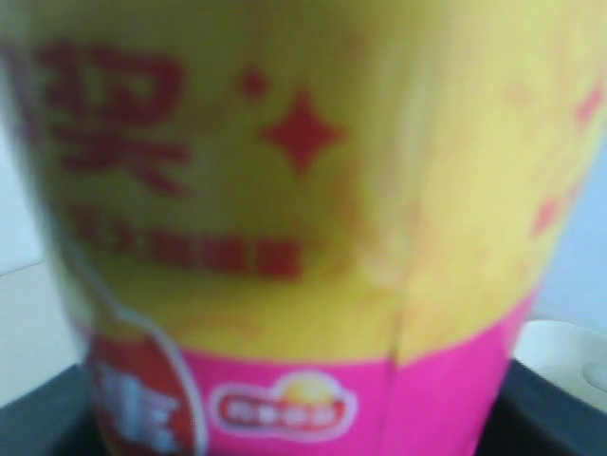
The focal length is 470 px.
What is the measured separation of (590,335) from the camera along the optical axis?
0.405 m

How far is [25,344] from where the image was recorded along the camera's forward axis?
586 millimetres

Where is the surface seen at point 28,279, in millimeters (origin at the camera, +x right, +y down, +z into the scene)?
(-419, 110, 725)

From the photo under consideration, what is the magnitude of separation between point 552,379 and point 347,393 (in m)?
0.451

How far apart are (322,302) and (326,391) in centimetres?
1.2

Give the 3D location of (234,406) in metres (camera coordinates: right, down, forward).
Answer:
(-0.009, 0.025, 0.060)

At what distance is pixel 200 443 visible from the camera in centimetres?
6.0

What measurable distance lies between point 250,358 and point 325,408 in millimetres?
12

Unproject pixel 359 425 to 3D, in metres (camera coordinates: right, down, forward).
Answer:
(0.008, 0.028, 0.062)

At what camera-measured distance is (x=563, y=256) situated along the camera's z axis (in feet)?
1.365

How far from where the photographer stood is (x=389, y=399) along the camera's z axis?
62 millimetres

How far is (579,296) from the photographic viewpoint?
1.362ft

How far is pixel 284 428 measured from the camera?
60 mm

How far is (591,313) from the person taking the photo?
412 mm

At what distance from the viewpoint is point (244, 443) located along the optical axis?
2.34 inches
